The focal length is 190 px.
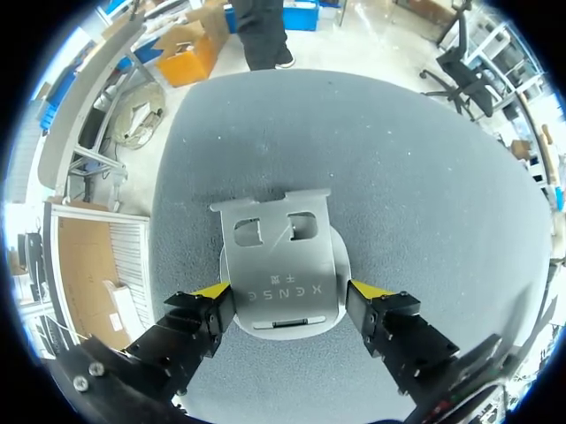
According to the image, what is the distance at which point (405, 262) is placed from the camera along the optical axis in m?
0.120

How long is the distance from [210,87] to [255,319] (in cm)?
19.7

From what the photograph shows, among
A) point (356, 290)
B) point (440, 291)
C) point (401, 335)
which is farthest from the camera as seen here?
point (440, 291)

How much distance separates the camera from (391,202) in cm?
12.4

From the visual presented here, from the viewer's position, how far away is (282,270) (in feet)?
0.322

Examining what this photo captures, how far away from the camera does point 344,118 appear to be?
0.425 feet

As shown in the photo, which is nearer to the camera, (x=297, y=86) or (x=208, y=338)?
(x=208, y=338)

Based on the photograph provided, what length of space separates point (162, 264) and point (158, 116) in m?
1.294

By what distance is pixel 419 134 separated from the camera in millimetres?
129

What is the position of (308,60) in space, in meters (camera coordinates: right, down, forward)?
(0.120, -1.126, 0.967)

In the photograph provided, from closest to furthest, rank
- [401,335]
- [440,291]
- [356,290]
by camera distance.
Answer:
[401,335] → [356,290] → [440,291]

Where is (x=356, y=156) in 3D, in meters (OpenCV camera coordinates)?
(0.048, -0.046, 0.127)

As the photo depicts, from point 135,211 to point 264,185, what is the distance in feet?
3.933

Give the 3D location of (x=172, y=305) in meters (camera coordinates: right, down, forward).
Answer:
(-0.052, 0.038, 0.063)

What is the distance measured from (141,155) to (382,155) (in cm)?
135.7

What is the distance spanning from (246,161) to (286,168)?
0.029 m

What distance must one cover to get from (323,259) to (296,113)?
0.110 metres

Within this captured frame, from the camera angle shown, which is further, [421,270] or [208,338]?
[421,270]

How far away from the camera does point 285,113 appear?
0.130 meters

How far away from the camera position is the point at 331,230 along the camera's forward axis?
0.119 meters

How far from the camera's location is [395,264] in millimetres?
120

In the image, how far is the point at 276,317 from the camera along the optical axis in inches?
3.76

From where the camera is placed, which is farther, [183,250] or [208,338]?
[183,250]
